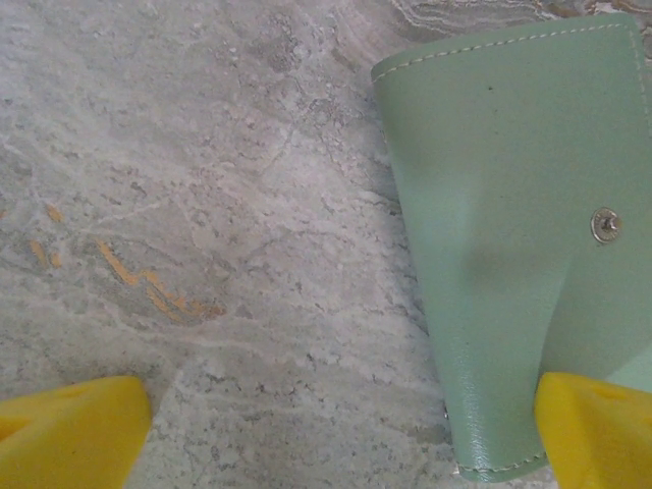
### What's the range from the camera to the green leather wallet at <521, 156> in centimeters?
Approximately 9.4 centimetres

